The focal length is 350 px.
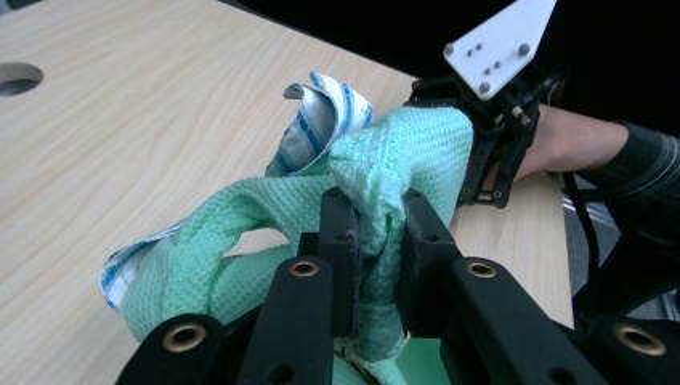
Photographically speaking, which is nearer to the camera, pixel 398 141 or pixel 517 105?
pixel 398 141

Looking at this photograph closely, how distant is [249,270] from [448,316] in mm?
61

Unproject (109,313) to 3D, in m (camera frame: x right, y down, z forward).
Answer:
(-0.139, 0.073, 0.208)

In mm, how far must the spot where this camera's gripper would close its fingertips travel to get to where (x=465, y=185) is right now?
180

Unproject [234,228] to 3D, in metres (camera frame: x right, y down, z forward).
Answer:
(-0.035, 0.012, 0.116)

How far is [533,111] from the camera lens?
0.826 ft

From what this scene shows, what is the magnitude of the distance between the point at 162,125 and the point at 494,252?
310mm

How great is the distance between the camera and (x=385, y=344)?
0.089 meters

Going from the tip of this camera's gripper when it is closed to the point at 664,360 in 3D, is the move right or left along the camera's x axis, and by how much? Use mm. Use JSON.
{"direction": "right", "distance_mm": 38}

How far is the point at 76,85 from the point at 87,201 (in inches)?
5.39

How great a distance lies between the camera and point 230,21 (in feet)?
1.422

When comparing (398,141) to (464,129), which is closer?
(398,141)

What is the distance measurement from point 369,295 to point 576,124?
0.979ft

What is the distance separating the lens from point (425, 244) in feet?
0.250

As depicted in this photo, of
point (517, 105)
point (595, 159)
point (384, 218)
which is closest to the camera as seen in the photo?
point (384, 218)

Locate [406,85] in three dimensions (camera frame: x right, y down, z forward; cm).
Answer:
(8.1, -13.1, 42.6)

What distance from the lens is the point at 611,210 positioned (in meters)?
0.360

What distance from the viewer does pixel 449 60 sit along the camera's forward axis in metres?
0.244

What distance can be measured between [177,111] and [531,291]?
0.345 metres

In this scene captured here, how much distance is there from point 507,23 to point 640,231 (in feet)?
0.872

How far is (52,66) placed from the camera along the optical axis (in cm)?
32.4

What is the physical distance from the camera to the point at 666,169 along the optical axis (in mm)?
298

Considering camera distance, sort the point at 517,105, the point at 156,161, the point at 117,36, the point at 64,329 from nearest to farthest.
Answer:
the point at 64,329
the point at 517,105
the point at 156,161
the point at 117,36

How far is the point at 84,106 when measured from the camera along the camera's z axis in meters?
0.303

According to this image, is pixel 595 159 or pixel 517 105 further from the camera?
pixel 595 159

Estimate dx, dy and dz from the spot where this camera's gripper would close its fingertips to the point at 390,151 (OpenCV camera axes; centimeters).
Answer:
(0.4, -1.9, -1.7)

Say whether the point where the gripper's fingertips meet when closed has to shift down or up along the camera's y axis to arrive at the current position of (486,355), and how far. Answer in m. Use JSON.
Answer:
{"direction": "down", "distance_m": 0.018}
